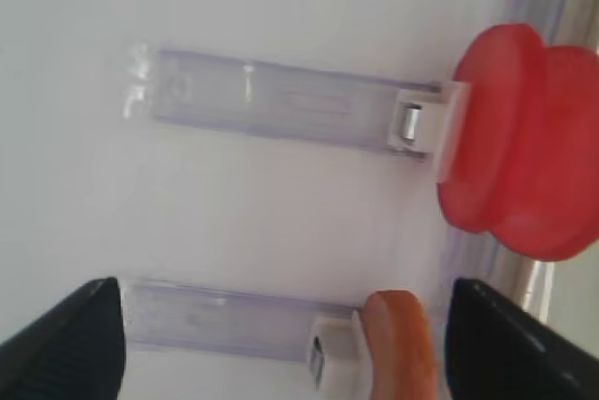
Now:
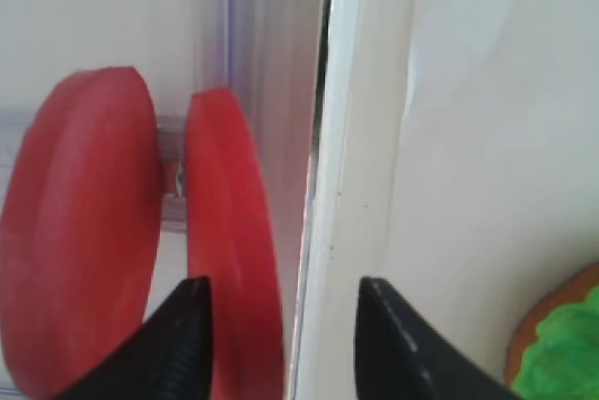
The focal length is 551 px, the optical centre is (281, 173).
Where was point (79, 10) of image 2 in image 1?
[417, 8]
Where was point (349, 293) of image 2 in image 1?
hidden
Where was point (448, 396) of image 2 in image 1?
on the gripper
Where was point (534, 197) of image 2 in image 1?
out of view
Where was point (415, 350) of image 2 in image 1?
on the gripper
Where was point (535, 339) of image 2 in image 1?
out of view
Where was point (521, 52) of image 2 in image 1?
out of view
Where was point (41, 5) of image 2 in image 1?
[393, 3]
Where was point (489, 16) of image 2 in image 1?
out of view
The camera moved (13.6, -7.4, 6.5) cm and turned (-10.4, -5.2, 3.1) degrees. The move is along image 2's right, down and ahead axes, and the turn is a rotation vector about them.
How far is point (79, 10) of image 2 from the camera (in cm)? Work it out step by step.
Same point in image 1: (417, 8)
Lens distortion: small
With the camera's turn undone = (417, 8) rotated by (10.4, 5.2, -3.1) degrees = (471, -125)
Parallax in x = 471 - 79 = 392 px
Pixels from centre = 471 - 281 = 190 px
Depth = (focal length * move right - pixels from centre * move ahead) / parallax = (551 * 13.6 - 190 * 6.5) / 392 = (7493.6 - 1235) / 392 = 6258.6 / 392 = 16.0 cm
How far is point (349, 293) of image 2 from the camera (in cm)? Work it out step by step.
Same point in image 1: hidden, so can't triangulate
Depth by eye: about 19.4 cm
